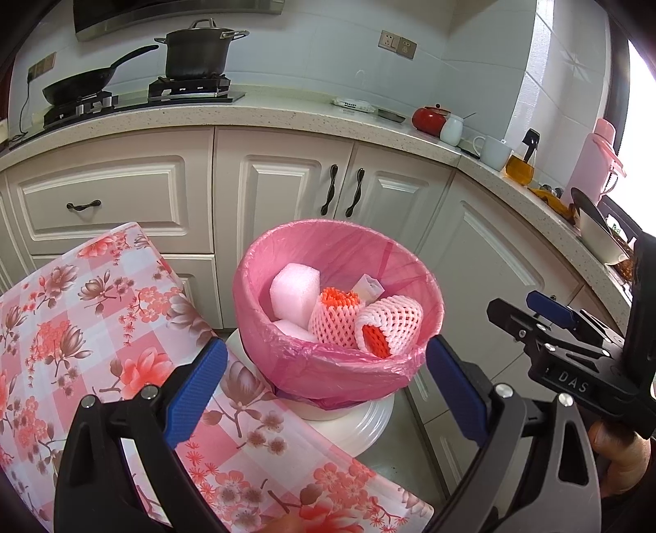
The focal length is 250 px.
Measured from the camera, the closer of the spot at pixel (175, 171) and the spot at pixel (430, 67) is the spot at pixel (175, 171).
From where the picture was taken, the spot at pixel (393, 190) is about 0.598 m away.
Looking through the camera, the spot at pixel (420, 402) is about 0.748 m away.
